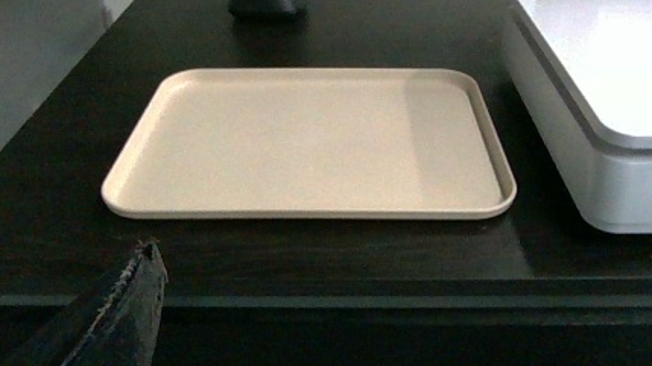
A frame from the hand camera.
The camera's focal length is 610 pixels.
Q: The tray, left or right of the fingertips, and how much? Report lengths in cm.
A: 0.4 cm left.
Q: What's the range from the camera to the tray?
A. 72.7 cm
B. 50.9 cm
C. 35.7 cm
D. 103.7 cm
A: B.
